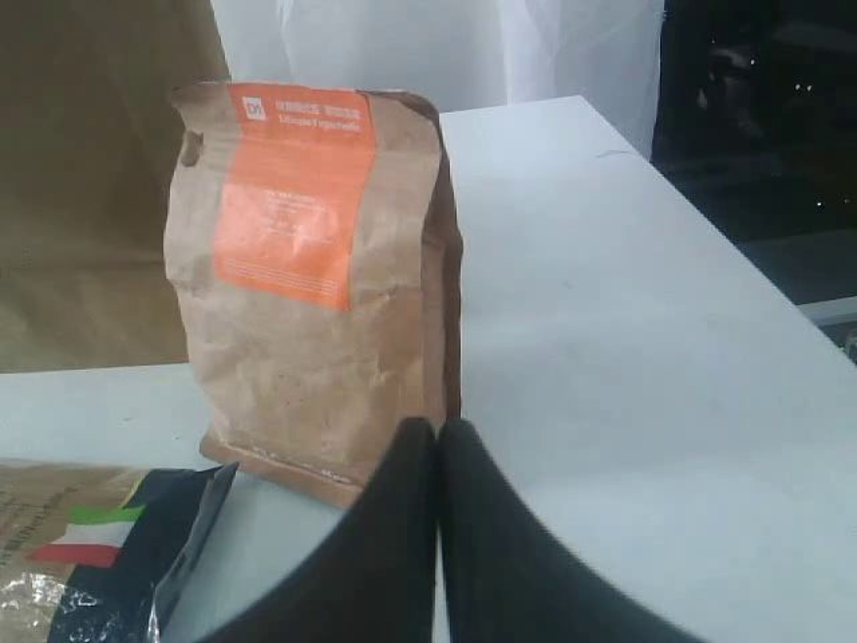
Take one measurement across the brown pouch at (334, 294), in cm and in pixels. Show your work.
Actual size ≈ 13.3 cm
Opposite edges: (178, 293), (459, 296)
Size in the image = √((459 - 178)² + (296 - 293)²) = 281 px
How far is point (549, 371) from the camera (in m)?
0.38
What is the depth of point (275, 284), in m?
0.28
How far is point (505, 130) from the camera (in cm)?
67.2
